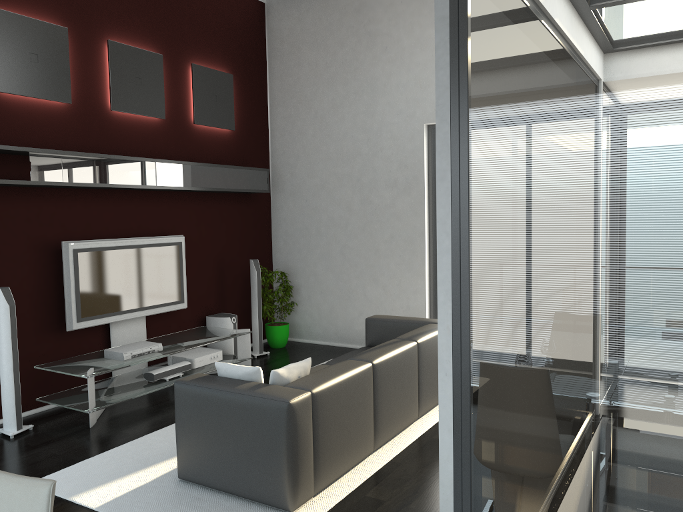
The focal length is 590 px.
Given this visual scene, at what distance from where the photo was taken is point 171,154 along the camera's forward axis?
21.3 feet

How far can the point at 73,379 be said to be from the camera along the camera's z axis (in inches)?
218

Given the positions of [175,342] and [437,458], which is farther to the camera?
[175,342]

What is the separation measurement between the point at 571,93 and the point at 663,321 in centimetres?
69

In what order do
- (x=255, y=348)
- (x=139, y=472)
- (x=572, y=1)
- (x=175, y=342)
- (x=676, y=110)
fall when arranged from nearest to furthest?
(x=676, y=110), (x=572, y=1), (x=139, y=472), (x=175, y=342), (x=255, y=348)

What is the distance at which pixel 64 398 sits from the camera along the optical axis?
5142mm

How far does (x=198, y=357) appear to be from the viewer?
6.13 meters

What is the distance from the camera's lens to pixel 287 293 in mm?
7590

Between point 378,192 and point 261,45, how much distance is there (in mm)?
2576

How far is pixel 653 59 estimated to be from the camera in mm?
1593

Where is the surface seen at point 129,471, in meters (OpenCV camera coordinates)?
(-1.41, 1.43, 3.93)

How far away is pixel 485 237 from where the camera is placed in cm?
187

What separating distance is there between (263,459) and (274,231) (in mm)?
4923

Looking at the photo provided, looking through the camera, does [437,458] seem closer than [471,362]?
No

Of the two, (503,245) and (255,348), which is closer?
(503,245)

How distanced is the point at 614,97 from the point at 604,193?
0.27 metres

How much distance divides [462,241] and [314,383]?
1.95m

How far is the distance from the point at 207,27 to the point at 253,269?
2.88 m

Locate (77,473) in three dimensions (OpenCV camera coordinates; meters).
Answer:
(-1.75, 1.44, 3.91)

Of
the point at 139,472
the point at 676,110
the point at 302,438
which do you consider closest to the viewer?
the point at 676,110

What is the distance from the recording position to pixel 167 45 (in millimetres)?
6419

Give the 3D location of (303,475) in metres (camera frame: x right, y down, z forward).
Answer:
(-0.21, 1.25, 3.37)

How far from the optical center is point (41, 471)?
3.98 metres
